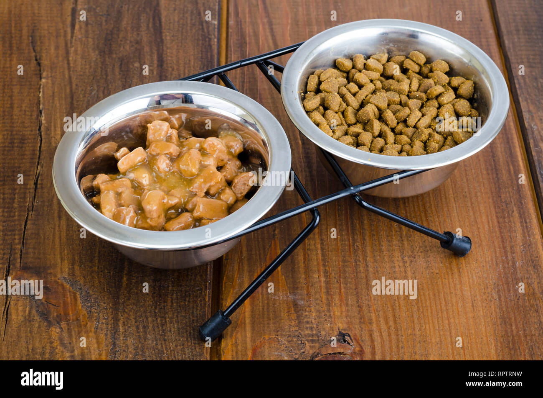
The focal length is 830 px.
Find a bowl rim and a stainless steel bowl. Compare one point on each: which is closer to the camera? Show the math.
Bowl rim: pixel (171, 237), depth ≈ 52.6 cm
Stainless steel bowl: pixel (128, 132), depth ≈ 61.4 cm
Comparison: 52.6 < 61.4
Closer: bowl rim
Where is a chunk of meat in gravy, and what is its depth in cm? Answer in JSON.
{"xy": [210, 209], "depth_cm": 56.2}
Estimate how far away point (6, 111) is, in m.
0.70
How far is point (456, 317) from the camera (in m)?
0.60
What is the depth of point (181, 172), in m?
0.59
